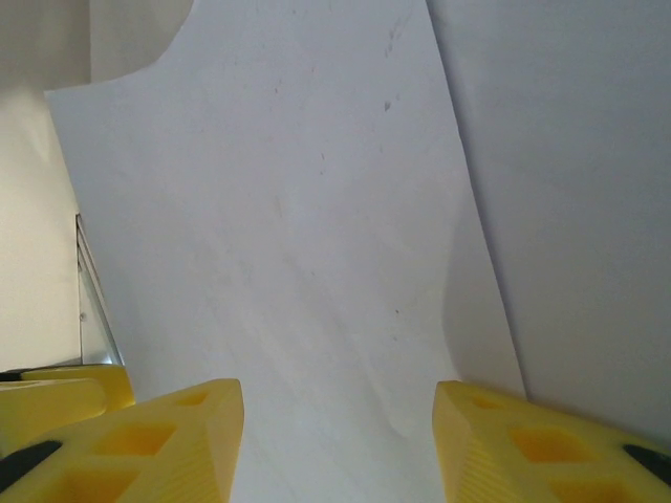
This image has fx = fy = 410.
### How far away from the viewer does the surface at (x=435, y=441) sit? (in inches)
3.7

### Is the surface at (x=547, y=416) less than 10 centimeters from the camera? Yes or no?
Yes.

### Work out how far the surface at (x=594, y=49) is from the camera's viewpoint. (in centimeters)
6.5

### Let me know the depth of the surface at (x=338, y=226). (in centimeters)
12.0

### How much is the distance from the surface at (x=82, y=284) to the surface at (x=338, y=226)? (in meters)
0.523

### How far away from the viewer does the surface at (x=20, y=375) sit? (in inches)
8.6

